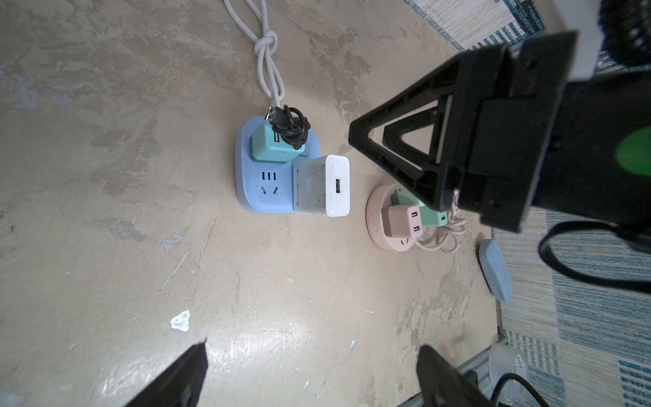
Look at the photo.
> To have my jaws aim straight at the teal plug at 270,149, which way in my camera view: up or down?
up
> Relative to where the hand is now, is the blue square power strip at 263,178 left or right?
left
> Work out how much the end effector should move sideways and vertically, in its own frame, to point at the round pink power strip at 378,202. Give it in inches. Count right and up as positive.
[3.9, -3.0]
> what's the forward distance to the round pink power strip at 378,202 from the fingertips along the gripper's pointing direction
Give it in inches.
9.8
